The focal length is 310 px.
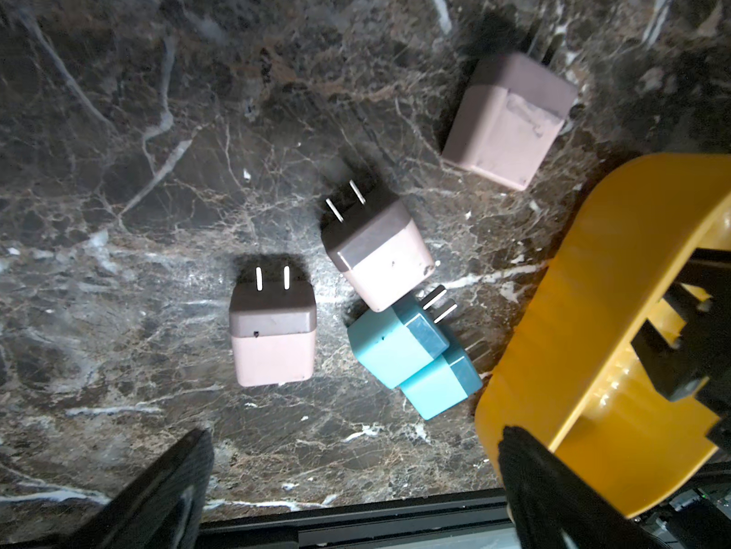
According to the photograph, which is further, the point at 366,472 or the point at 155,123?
the point at 366,472

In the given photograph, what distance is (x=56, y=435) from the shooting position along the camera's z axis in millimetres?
169

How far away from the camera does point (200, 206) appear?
0.455 feet

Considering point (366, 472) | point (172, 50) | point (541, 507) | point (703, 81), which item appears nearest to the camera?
point (541, 507)

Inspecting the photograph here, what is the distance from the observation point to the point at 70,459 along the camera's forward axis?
17.8 cm

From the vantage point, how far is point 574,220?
19.7 centimetres

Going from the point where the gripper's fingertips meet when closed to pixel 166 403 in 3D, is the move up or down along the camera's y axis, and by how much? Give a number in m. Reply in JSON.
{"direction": "down", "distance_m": 0.023}

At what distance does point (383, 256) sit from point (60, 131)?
5.43 inches

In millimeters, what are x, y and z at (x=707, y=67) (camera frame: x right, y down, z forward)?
(190, -107, 176)

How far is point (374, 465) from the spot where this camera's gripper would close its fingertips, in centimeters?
18.5

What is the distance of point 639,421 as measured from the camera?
0.27 m

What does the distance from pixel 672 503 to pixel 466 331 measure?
44.8 cm

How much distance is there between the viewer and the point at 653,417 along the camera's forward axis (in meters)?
0.26

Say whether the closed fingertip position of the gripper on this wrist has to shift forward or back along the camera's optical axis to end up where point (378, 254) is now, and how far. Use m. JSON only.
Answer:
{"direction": "forward", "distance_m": 0.045}

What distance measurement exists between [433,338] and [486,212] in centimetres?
7.4

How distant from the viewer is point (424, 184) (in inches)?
6.41

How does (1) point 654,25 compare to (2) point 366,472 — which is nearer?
(1) point 654,25

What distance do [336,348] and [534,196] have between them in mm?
145

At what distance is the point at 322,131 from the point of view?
0.456 ft

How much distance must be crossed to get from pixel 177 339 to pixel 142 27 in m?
0.13

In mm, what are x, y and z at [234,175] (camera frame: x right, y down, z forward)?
(-60, -42, 137)

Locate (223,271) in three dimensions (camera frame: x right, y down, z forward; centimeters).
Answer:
(-7.3, -0.2, 15.4)

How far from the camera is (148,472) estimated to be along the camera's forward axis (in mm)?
74

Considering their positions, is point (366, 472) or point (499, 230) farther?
point (366, 472)

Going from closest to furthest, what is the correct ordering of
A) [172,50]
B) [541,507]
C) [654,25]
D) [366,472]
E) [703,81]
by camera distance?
[541,507] → [172,50] → [654,25] → [703,81] → [366,472]

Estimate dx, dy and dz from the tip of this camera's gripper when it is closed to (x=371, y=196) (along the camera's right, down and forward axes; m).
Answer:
(0.007, -0.084, 0.052)

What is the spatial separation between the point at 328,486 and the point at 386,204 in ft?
0.73
